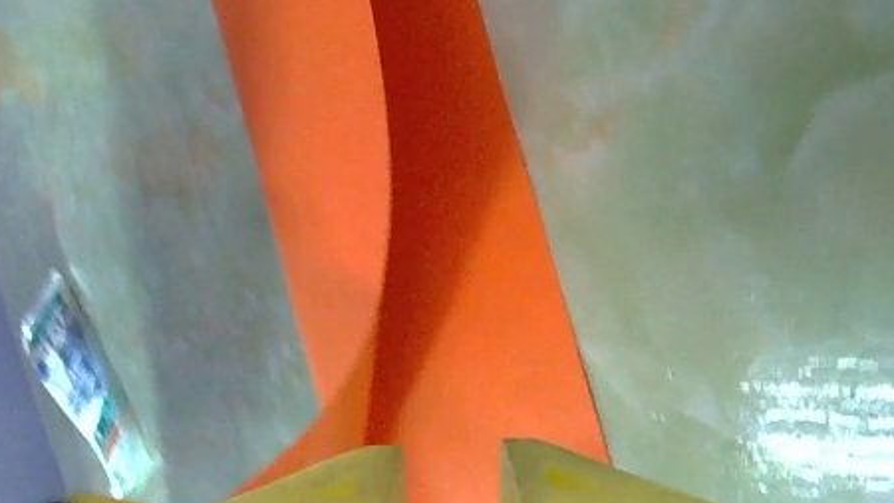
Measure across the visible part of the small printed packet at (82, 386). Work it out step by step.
True size ≈ 12.4 cm
Edge pixels: (39, 299), (134, 489)
Size in the image = sqrt((134 - 39)^2 + (489 - 299)^2) = 212 px
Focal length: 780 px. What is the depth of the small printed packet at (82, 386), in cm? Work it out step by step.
Distance from the camera = focal length * true size / size in the image = 780 * 12.4 / 212 = 45.6 cm
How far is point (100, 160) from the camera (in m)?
0.34
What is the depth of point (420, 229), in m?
0.17
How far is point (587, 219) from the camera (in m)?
0.14
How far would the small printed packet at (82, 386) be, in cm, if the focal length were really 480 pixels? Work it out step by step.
Distance from the camera = focal length * true size / size in the image = 480 * 12.4 / 212 = 28.1 cm
